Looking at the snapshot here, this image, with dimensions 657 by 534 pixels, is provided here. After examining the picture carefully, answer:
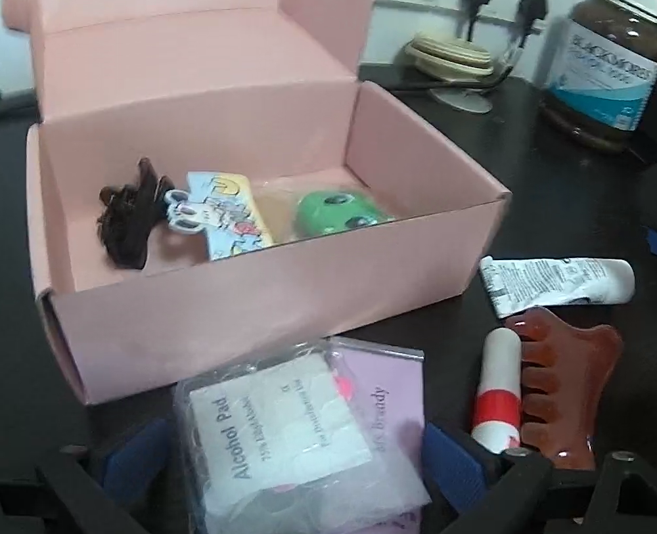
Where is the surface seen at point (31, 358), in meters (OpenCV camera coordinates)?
(-0.118, 0.035, 0.167)

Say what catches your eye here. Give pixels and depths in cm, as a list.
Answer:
- white tube (556, 287): 23.0 cm
- brown comb (569, 392): 17.9 cm
- open pink box (280, 300): 16.6 cm
- brown supplement bottle (602, 70): 36.1 cm
- cartoon card (228, 215): 21.2 cm
- red-and-white stick (494, 399): 16.9 cm

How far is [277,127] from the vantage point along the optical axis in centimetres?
25.1

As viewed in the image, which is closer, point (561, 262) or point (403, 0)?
point (561, 262)

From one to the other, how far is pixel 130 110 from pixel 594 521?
0.740ft

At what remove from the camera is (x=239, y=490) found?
0.396ft

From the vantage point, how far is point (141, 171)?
8.33 inches

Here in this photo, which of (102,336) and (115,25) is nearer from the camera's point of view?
(102,336)

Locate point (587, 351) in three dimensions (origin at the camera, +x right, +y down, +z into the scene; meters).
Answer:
(0.116, 0.035, 0.194)

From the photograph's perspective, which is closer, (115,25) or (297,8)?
(115,25)

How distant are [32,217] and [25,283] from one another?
76mm

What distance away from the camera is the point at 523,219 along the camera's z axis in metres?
0.293

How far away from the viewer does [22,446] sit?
0.139m

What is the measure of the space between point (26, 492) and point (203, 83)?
0.200 metres

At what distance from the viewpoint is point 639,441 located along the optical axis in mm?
178

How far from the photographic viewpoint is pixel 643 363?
215mm

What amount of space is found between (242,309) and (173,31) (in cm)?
19.5

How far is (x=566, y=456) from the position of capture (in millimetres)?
156
